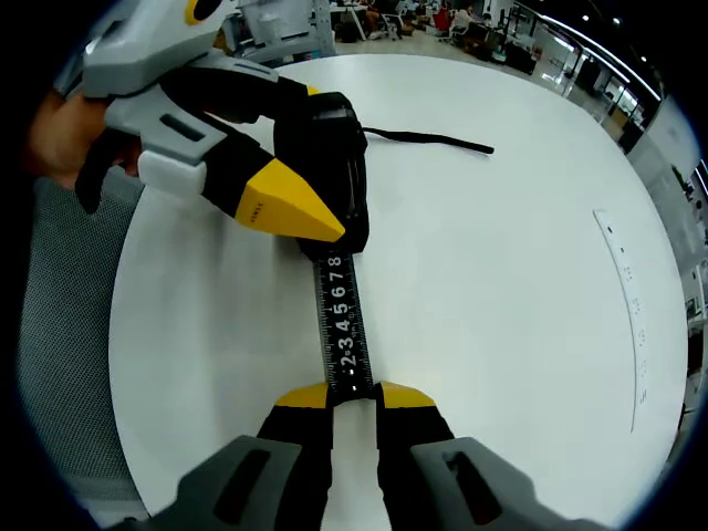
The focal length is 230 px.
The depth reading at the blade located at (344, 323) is 4.8 inches.
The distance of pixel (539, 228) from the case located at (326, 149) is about 7.4 inches.
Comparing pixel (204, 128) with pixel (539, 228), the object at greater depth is pixel (539, 228).
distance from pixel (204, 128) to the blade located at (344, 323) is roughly 4.6 inches
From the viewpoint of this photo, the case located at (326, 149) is 3.8 inches away.
